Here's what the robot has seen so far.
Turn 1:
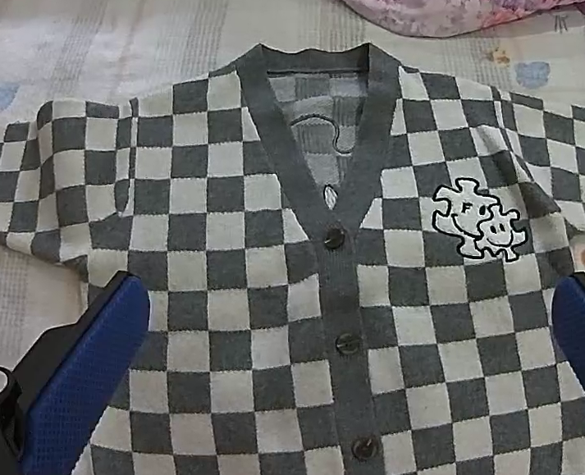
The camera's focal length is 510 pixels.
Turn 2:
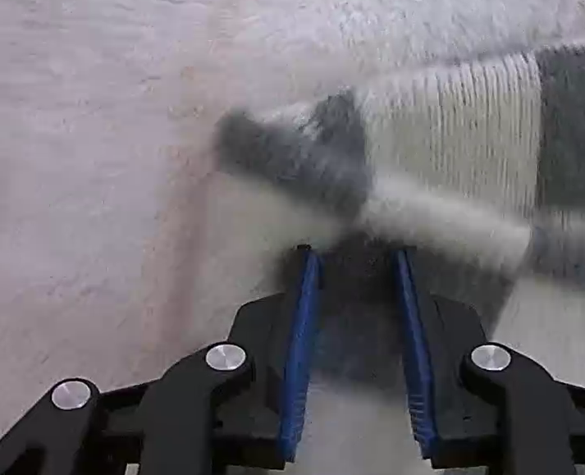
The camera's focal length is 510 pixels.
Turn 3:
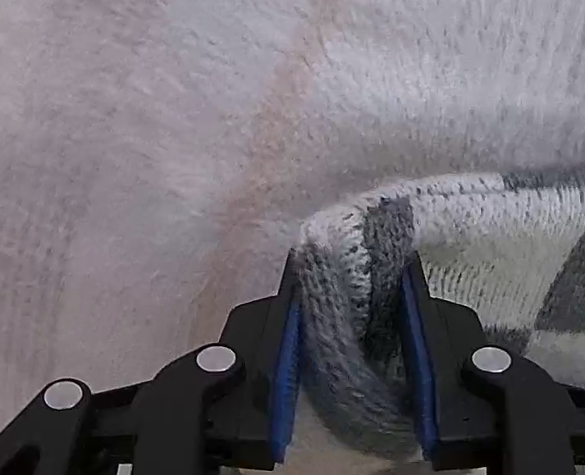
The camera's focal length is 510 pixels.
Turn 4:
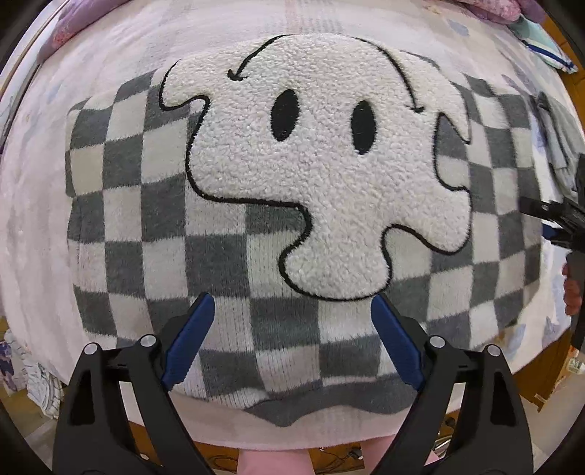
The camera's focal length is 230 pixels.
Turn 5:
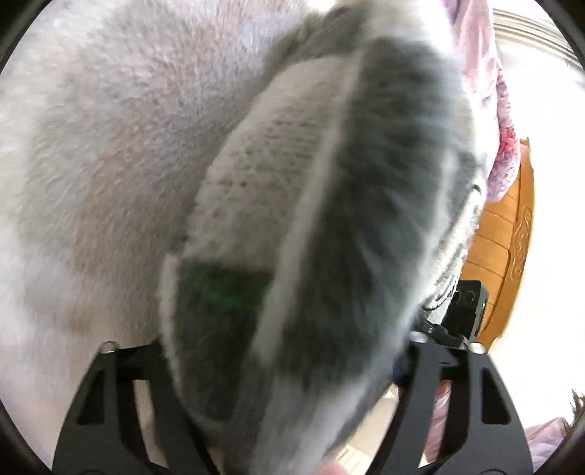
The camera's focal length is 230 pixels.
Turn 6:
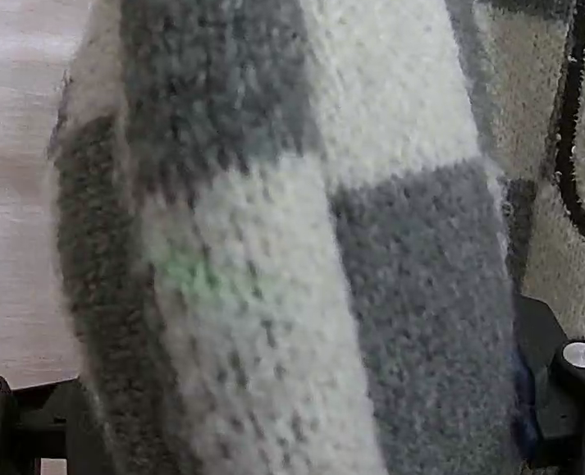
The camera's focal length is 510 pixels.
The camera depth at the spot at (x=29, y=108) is 364mm.
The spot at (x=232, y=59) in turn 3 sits 182mm from the camera.
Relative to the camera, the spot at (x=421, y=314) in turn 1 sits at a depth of 558mm.
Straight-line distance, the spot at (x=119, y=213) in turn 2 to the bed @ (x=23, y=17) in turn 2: 89mm.
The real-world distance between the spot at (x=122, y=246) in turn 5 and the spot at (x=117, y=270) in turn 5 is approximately 16mm.
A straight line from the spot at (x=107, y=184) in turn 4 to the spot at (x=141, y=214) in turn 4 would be 55mm long.
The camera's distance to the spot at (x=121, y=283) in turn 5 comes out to 106mm.
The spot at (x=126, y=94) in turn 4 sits 139mm from the camera.
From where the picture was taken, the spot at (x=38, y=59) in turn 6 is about 366mm away.
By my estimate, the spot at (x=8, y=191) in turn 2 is 155mm from the camera.
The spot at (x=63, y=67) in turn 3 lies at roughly 194mm from the camera.
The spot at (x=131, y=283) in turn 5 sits 110mm from the camera.
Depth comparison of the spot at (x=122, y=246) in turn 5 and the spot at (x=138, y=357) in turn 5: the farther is the spot at (x=122, y=246) in turn 5.
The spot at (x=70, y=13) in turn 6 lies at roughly 381mm from the camera.
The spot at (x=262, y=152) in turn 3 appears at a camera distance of 185mm.
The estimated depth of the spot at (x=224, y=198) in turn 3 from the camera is 191mm.
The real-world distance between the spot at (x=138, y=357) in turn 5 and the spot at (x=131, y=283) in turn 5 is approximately 62mm.
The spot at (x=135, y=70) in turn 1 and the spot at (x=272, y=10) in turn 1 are 238mm apart.
